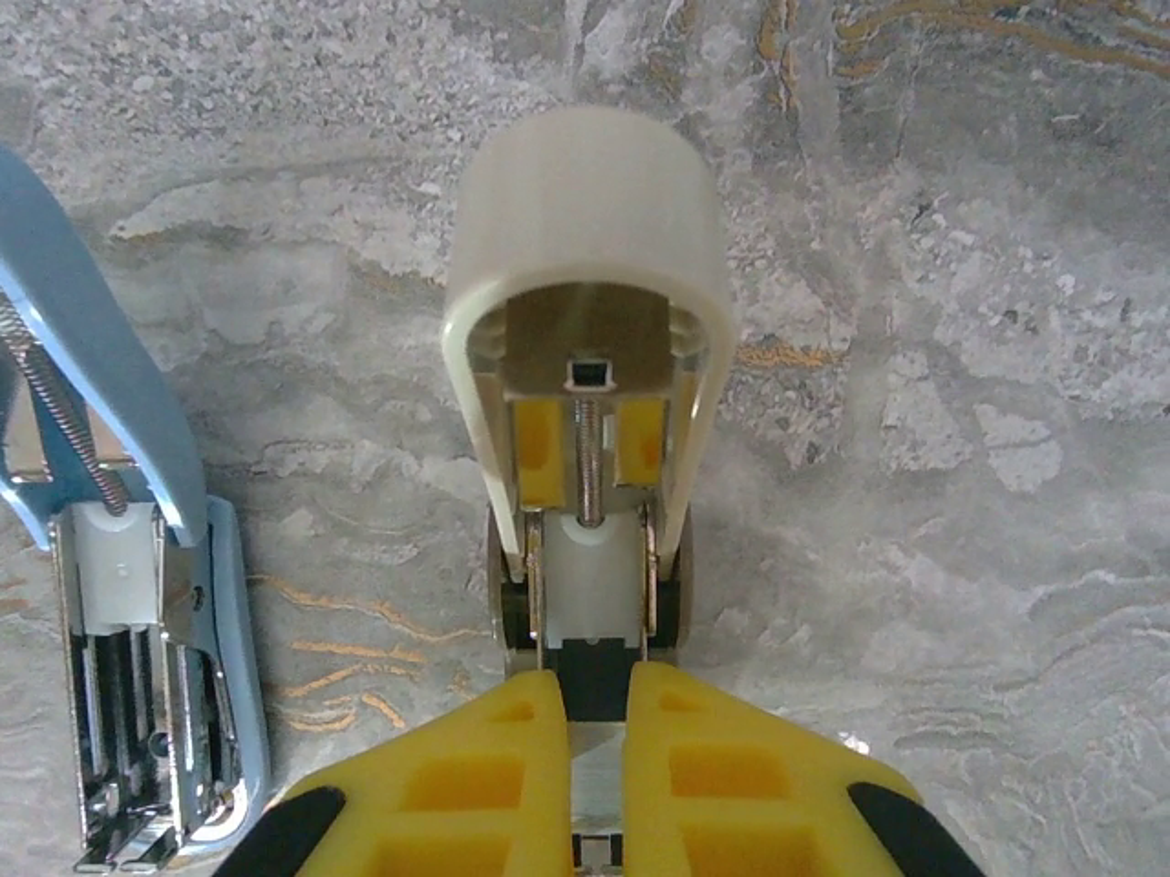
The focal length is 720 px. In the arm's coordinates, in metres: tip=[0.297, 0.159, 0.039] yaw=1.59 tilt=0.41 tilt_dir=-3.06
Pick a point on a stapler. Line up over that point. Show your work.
Stapler: pixel (103, 485)
Going straight down, the gripper lands at: (598, 646)
Offset right in the picture ≈ -0.068 m
Offset up in the picture ≈ 0.030 m
Picture right, in the arm's axes = (cos(yaw), sin(yaw)) = (cos(1.59), sin(1.59)) = (-0.019, 1.000)
Picture up, in the arm's axes = (-sin(yaw), cos(yaw)) = (-1.000, -0.019)
Move = offset right · picture right + offset up · picture up = -0.068 · (-0.019, 1.000) + 0.030 · (-1.000, -0.019) = (-0.029, -0.069) m
New position = tip + move = (0.297, 0.159) + (-0.029, -0.069) = (0.268, 0.090) m
Distance to move = √((-0.029)² + (-0.069)²) = 0.075 m
Lined up to begin with (within 0.02 m)? 0.075 ≥ 0.02, so no
